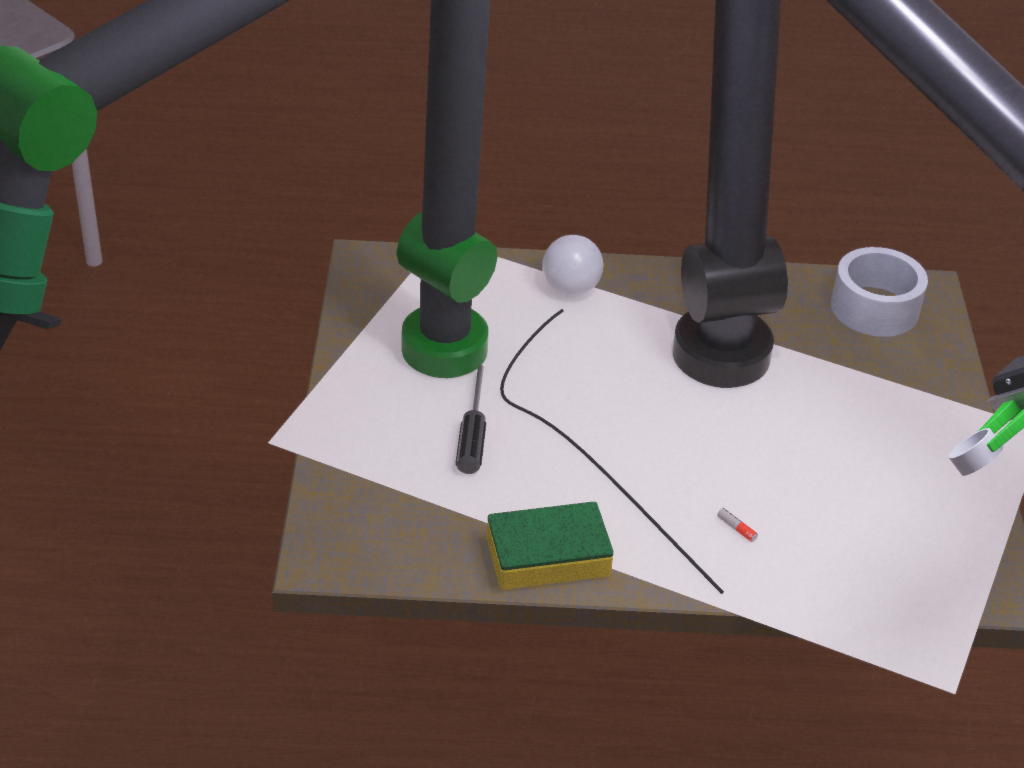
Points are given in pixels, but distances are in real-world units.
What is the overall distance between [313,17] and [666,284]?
6.819 ft

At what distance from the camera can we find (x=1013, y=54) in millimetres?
3817

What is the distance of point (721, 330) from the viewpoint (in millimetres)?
1786

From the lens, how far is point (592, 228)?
3.269 metres

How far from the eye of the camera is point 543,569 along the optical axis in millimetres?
1580

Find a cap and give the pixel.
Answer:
[973, 452]

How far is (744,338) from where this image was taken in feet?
5.899

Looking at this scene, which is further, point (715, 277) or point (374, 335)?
point (374, 335)

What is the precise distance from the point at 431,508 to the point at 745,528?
299mm

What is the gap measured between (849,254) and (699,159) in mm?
1570

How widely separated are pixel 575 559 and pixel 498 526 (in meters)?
0.079

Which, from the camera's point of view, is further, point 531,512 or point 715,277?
point 715,277

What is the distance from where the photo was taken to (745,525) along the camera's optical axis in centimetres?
165.0

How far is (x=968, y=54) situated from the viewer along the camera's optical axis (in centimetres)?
145.8

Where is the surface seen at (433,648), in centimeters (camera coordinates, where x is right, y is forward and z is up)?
(-11.3, 249.4, -37.9)

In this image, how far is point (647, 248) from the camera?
3.229 metres

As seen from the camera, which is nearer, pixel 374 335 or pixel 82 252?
pixel 374 335

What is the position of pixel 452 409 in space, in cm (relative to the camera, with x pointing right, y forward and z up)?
(-6.1, 176.9, -2.6)
